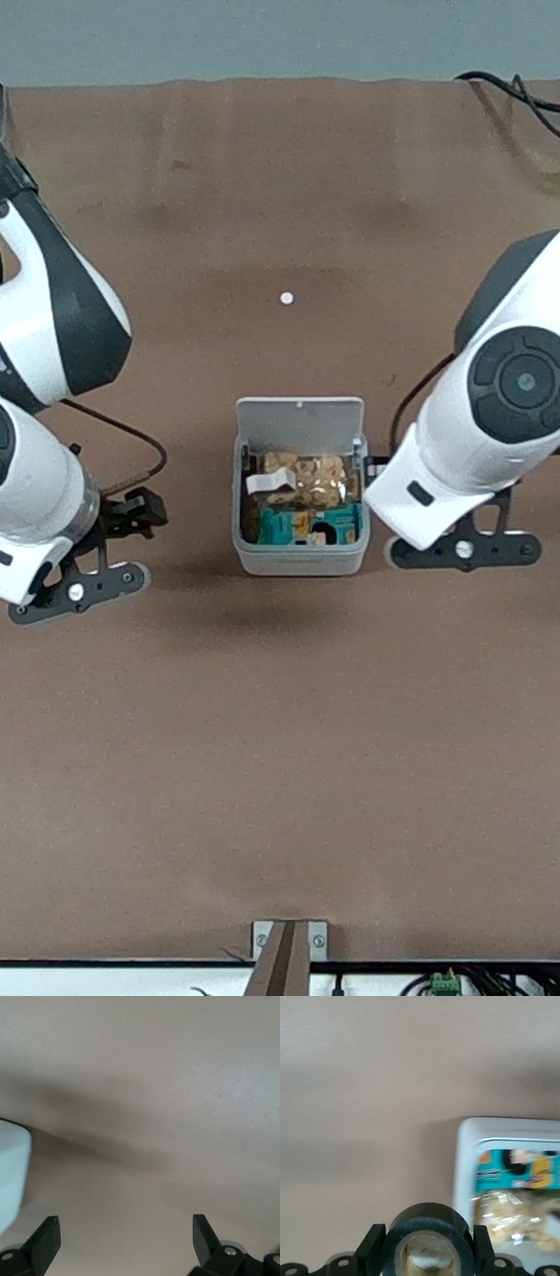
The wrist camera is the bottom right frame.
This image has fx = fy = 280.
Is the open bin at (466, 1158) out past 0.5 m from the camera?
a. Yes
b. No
b. No
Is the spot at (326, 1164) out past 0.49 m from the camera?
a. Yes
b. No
b. No
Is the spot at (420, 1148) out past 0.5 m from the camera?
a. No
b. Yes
a. No
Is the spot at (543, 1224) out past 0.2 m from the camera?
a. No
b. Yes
b. Yes
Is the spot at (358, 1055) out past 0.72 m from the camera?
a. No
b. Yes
a. No
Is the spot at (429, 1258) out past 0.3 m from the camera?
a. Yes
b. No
b. No
